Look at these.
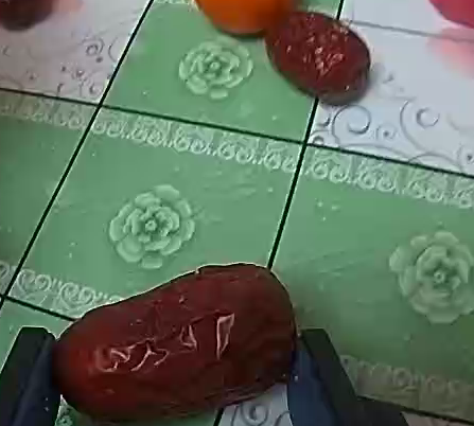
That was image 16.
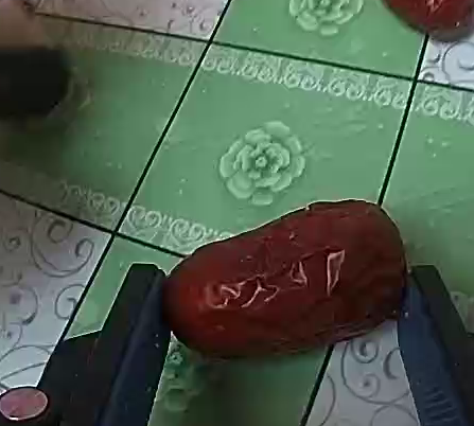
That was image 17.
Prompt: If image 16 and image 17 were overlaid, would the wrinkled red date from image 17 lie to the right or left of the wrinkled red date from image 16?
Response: Right

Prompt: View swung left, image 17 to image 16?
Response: No

